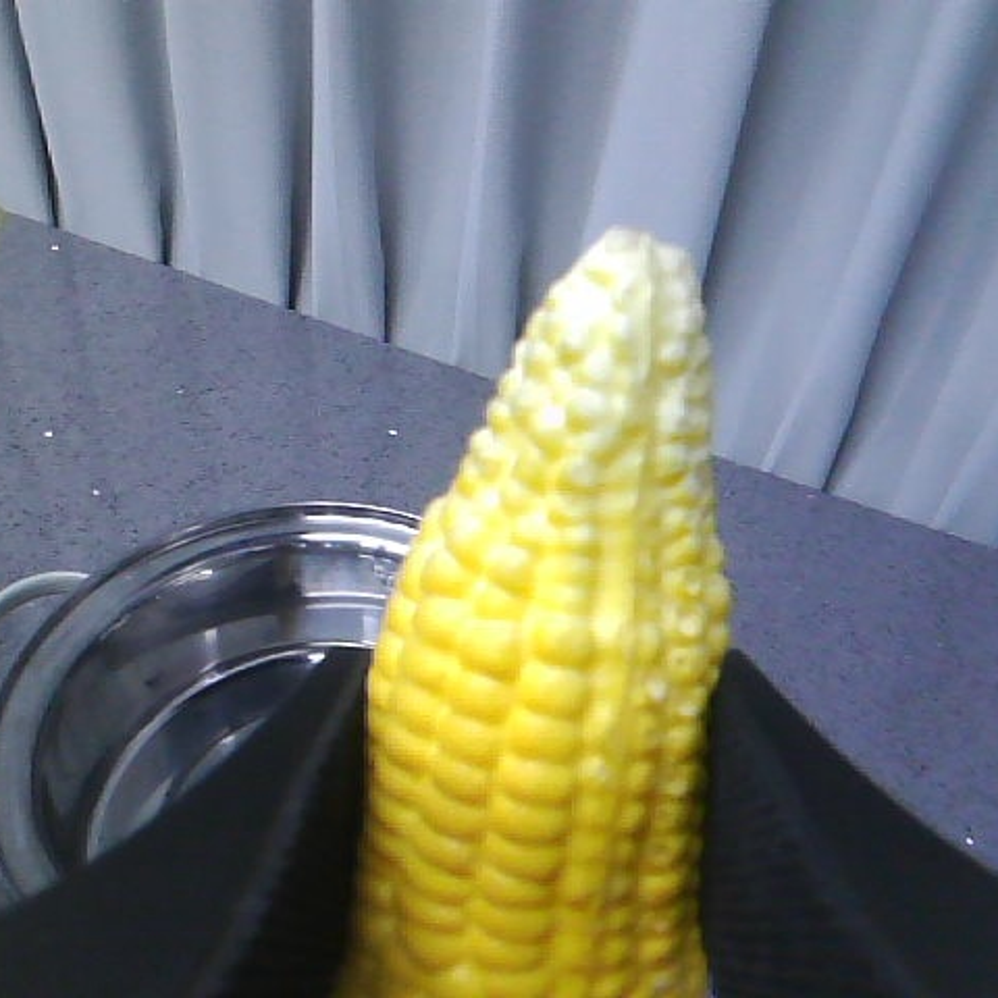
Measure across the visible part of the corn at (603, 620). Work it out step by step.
Actual size: about 3.4 cm
Edge pixels: (390, 608), (726, 628)
Size in pixels = sqrt((726 - 390)^2 + (628 - 608)^2) = 337 px
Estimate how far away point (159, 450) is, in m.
0.727
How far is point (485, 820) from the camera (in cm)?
8.1
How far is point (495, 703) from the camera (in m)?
0.087
